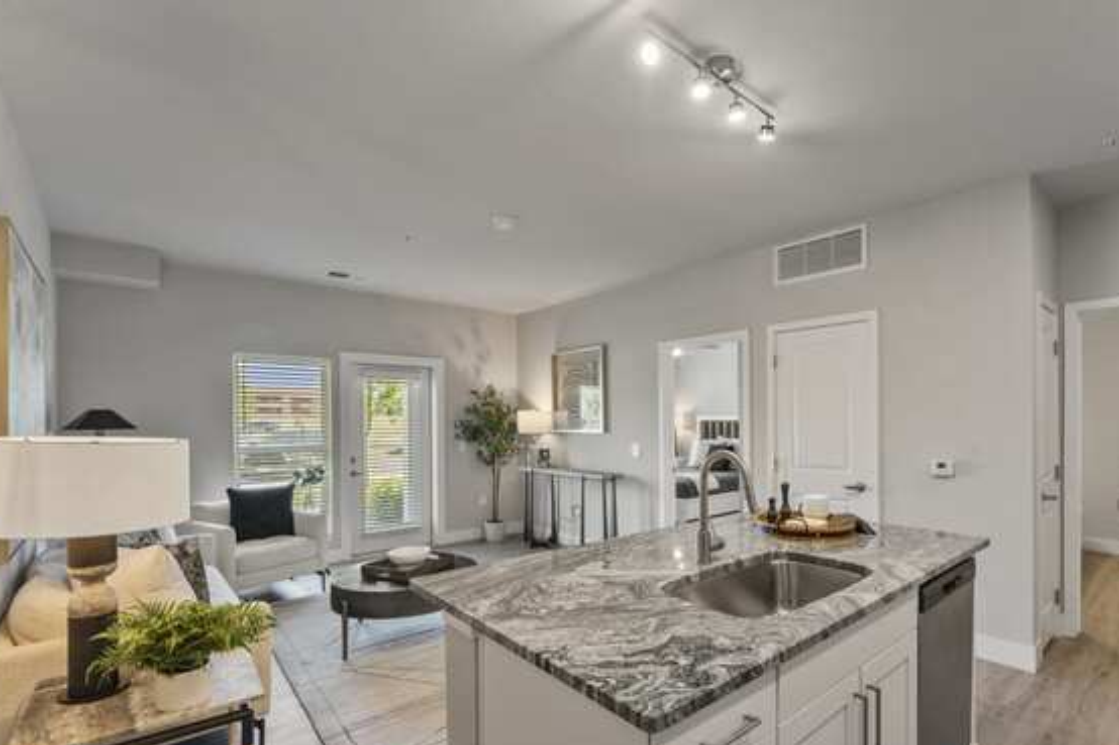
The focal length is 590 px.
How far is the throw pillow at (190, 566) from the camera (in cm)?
298.2
